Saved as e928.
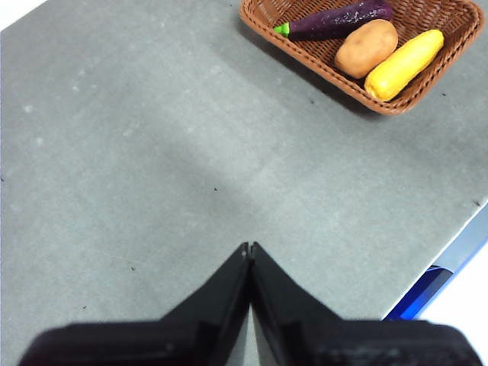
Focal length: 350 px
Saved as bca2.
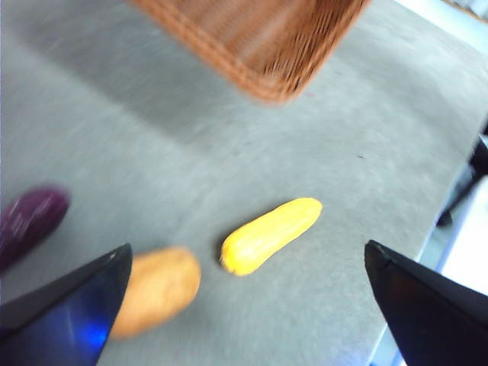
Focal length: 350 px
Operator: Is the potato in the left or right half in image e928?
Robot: right
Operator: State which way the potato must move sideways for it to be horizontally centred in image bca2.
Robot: right
